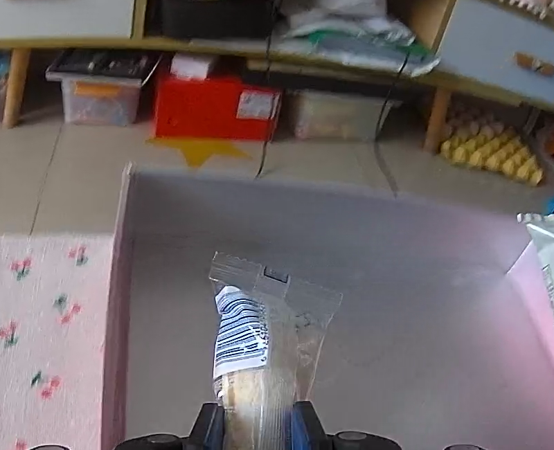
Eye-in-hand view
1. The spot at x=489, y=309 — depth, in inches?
11.4
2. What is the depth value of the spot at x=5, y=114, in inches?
34.1
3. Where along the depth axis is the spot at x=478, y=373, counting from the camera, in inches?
9.8
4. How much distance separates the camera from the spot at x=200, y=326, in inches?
9.0
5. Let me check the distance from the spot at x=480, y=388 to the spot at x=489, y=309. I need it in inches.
2.4
